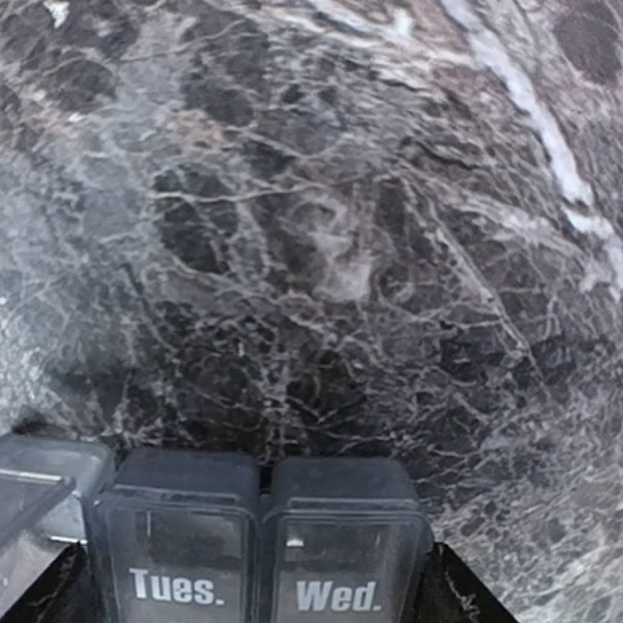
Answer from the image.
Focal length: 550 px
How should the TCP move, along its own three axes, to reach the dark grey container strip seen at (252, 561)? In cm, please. Seen from the gripper's frame, the fingertips reach the dark grey container strip seen at (252, 561) by moving 0.0 cm to the left, 1.2 cm up and 0.5 cm back.
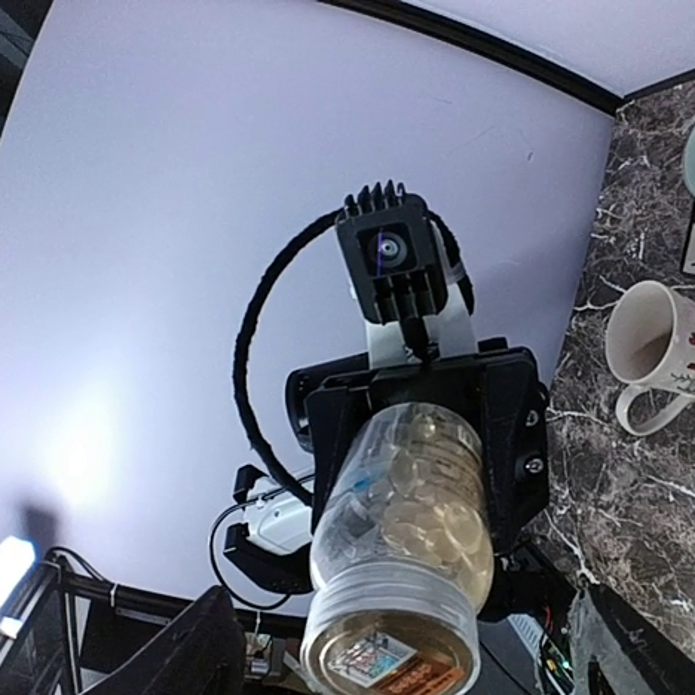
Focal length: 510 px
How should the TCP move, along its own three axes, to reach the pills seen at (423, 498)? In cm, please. Seen from the gripper's frame, the fingertips reach the pills seen at (423, 498) by moving 0.4 cm to the right, 0.1 cm up and 3.5 cm forward.
